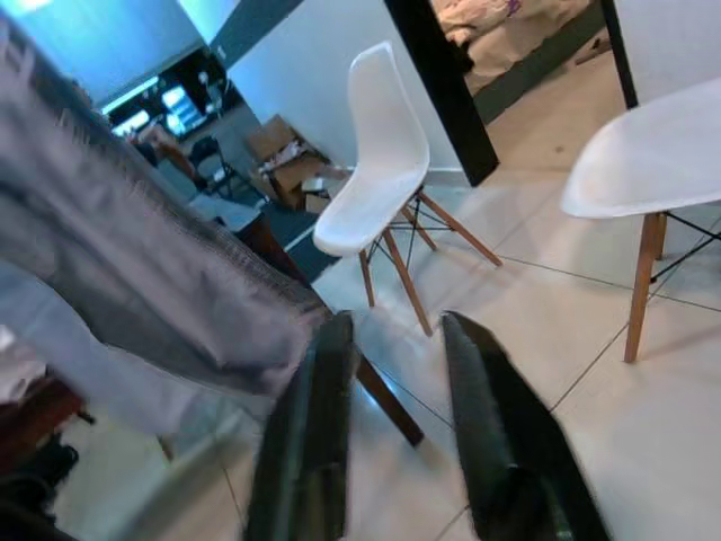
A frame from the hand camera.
Of point (418, 445) and point (505, 427), the camera is farther from point (418, 445).
In camera coordinates, point (692, 34) has a depth of 35.2 inches.
The distance from the camera to point (594, 188) is 31.3 inches.
